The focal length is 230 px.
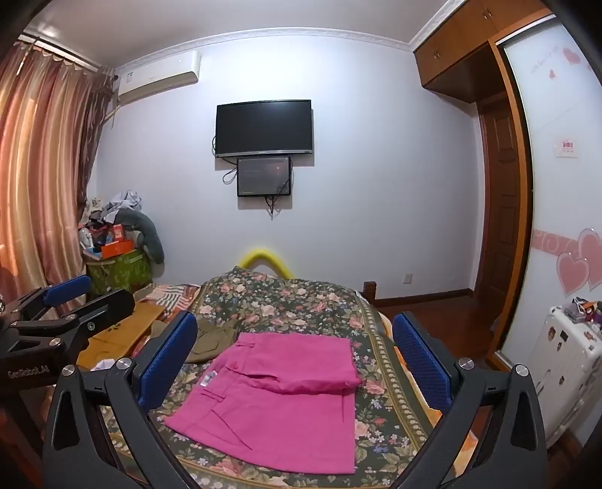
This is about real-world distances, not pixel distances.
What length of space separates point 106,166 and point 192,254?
132.5 cm

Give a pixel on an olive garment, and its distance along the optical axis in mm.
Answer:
(215, 339), 689 mm

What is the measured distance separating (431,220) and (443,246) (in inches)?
12.01

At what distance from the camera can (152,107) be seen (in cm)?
153.3

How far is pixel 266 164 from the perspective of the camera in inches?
63.47

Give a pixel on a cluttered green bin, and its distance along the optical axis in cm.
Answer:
(117, 271), 135.0 cm

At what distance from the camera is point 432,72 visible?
1.288 m

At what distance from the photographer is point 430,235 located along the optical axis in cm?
184.1

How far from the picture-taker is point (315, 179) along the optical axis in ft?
5.631

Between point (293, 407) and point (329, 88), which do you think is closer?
point (293, 407)

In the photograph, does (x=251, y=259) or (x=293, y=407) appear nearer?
(x=293, y=407)

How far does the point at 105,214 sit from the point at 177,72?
1.364m

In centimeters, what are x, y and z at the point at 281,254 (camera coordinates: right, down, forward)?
(-9.6, 3.9, 183.9)

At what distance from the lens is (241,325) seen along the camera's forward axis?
80.2cm

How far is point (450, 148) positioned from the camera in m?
1.661

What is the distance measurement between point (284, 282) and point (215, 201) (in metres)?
1.020

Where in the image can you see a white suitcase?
(568,369)

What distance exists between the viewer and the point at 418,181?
1.730 meters

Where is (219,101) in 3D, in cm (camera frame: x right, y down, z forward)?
(-60.6, -121.0, 155.2)

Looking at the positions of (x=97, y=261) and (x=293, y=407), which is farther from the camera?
(x=97, y=261)
